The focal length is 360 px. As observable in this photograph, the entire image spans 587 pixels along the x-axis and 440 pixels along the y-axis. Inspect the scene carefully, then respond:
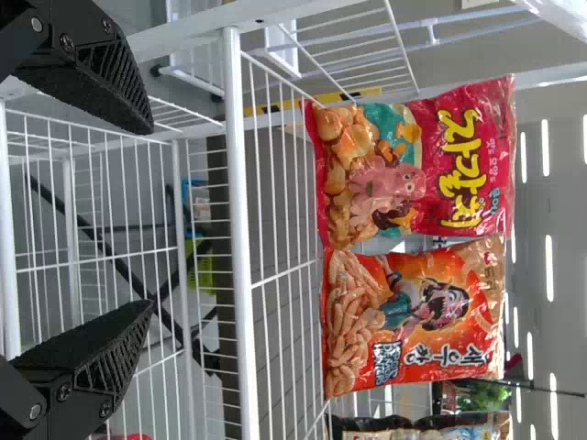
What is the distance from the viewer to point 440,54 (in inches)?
51.81

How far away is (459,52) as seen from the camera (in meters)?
1.284

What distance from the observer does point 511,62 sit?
1.216m

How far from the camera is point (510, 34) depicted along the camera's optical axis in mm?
1212

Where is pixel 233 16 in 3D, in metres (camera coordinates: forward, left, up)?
(0.231, 0.038, 0.130)

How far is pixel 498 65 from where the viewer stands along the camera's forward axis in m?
1.234

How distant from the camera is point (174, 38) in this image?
248 millimetres

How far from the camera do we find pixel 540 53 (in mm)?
1178

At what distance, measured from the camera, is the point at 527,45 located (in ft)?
3.909

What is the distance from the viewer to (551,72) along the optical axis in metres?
0.369

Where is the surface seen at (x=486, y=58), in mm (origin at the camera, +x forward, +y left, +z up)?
(1248, -678, 555)
